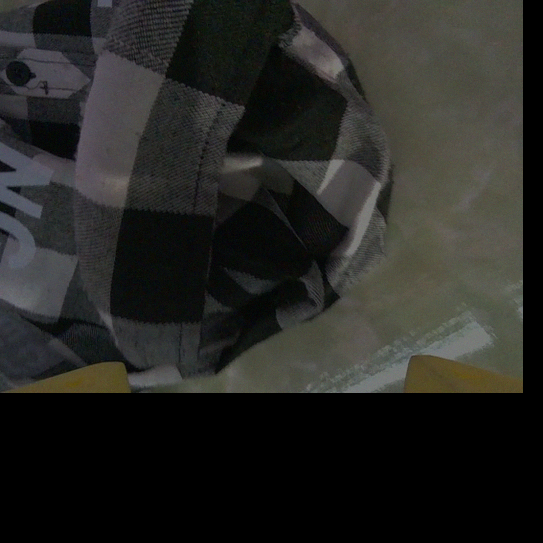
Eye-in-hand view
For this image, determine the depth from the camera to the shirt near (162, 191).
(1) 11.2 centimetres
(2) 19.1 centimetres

(1) 11.2 centimetres

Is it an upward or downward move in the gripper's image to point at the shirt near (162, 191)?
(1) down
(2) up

(2) up

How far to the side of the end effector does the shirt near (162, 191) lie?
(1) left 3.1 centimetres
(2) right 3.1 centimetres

(1) left 3.1 centimetres

